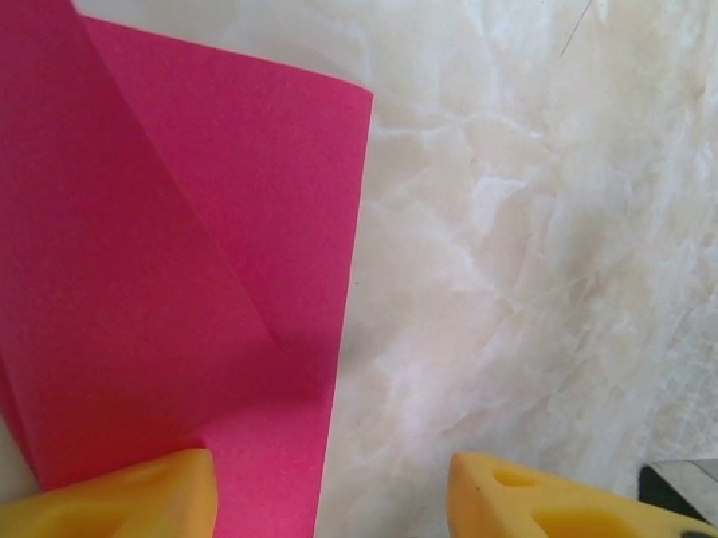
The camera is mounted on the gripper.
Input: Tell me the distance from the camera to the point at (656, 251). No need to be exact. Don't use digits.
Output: Twenty-one centimetres.
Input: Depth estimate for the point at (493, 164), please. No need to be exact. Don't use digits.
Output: Thirteen centimetres.
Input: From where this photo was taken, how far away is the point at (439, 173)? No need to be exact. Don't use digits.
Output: Eleven centimetres.
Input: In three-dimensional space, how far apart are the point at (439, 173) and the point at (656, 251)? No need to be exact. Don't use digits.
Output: Fourteen centimetres.
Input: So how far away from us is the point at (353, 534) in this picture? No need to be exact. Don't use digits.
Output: Thirteen centimetres.
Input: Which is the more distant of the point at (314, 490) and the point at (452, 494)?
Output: The point at (314, 490).
